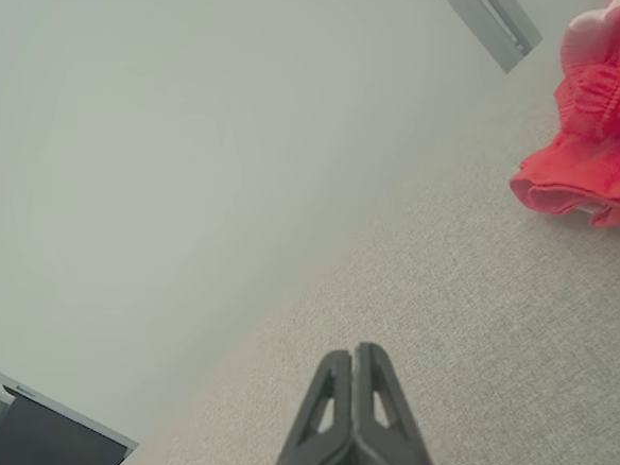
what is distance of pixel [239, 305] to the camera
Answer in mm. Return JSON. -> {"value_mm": 934}
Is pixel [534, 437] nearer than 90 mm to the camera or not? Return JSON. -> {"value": false}
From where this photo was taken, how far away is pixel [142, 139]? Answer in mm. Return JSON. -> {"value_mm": 821}
